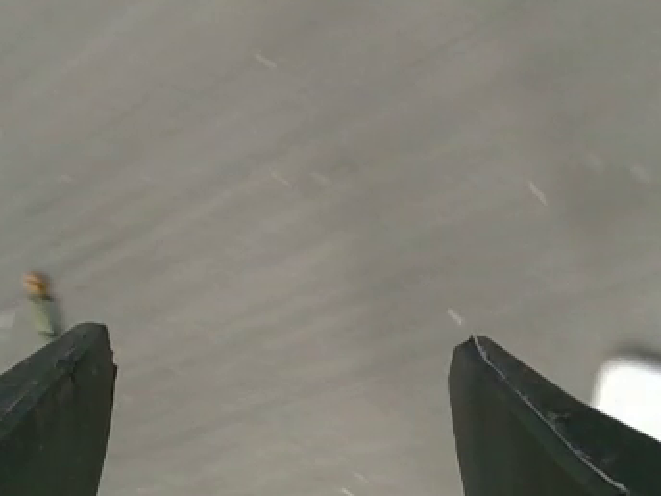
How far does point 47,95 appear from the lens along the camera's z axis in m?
0.485

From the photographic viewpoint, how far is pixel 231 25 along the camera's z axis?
0.410 meters

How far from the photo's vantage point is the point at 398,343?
0.373 m

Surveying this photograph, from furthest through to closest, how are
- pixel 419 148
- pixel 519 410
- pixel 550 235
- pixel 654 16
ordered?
pixel 419 148 → pixel 550 235 → pixel 654 16 → pixel 519 410

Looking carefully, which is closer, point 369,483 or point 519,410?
point 519,410

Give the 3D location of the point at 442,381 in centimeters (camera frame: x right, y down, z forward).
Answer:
(4.8, 5.8, 36.3)

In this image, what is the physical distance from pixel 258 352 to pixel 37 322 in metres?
0.171

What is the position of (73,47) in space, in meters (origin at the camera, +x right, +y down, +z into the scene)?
(-0.147, -0.115, 0.470)

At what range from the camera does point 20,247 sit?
20.00 inches

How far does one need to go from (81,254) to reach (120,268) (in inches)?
1.27

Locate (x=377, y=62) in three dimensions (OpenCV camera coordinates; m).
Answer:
(0.020, -0.082, 0.369)

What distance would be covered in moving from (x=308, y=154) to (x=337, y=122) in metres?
0.022

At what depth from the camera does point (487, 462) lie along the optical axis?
122 millimetres

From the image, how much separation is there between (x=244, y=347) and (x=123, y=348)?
0.087m

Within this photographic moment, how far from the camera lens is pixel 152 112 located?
1.448ft

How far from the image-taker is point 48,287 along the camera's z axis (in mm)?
497

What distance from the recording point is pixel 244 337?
0.419 m

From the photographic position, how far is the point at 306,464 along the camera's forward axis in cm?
40.4

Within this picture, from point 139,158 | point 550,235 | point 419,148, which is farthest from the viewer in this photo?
point 139,158

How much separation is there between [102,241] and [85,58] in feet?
0.341

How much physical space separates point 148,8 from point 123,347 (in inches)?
7.33

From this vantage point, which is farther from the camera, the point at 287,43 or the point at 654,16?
the point at 287,43

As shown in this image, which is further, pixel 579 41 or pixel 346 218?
pixel 346 218
